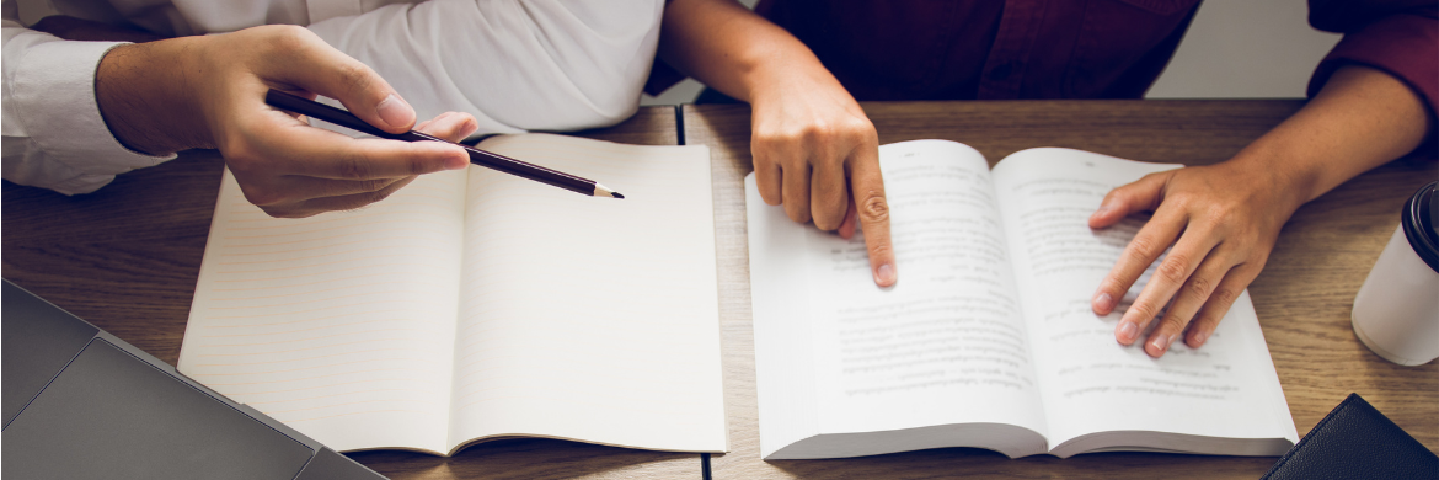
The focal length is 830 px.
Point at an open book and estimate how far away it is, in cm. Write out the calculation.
Position in the image: (988, 326)
Opposite edges: (754, 287), (1272, 369)
Size in pixels = sqrt((1272 - 754)**2 + (369 - 287)**2) = 524 px
Actual size ~ 26.5 cm
Depth = focal length * actual size / size in pixels = 830 * 26.5 / 524 = 42.0 cm
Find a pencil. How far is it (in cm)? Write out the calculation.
Position in the image: (417, 136)
Opposite edges: (265, 95), (622, 196)
Size in pixels = sqrt((622 - 265)**2 + (196 - 95)**2) = 371 px
Actual size ~ 17.1 cm
Depth = focal length * actual size / size in pixels = 830 * 17.1 / 371 = 38.3 cm
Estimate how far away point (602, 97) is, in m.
0.485
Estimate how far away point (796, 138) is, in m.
0.440
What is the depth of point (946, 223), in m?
0.444
